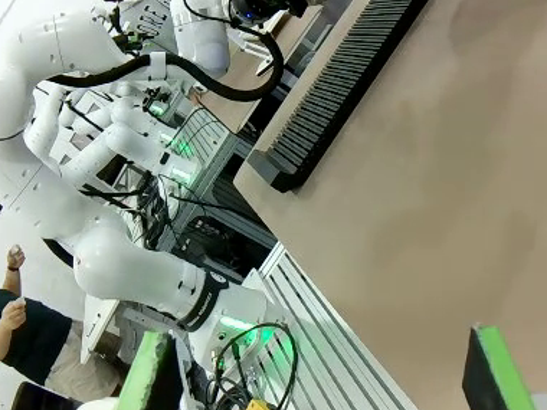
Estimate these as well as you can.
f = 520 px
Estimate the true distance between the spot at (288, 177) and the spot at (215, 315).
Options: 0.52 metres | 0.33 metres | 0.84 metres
0.33 metres
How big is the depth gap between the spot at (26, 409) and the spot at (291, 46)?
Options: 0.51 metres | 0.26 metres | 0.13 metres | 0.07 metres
0.51 metres
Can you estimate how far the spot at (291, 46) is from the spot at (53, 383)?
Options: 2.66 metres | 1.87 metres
1.87 metres
